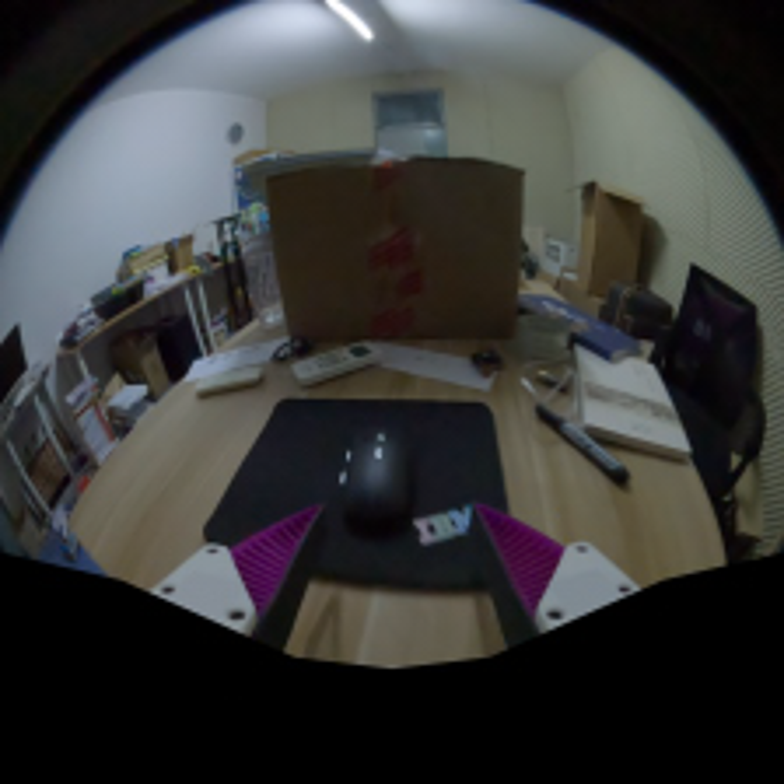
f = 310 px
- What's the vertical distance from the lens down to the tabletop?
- About 22.1 cm
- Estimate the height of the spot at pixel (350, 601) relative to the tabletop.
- About 0.0 cm
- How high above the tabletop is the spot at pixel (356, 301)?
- About 7.4 cm
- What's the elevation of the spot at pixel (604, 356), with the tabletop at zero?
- About 2.2 cm
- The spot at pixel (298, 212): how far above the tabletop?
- About 23.9 cm
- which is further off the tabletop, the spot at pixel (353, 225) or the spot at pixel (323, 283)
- The spot at pixel (353, 225)
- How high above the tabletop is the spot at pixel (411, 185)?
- About 26.6 cm
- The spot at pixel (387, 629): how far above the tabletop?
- About 0.0 cm
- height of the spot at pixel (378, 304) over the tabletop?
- About 6.7 cm
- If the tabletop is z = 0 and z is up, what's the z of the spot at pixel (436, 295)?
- About 8.2 cm
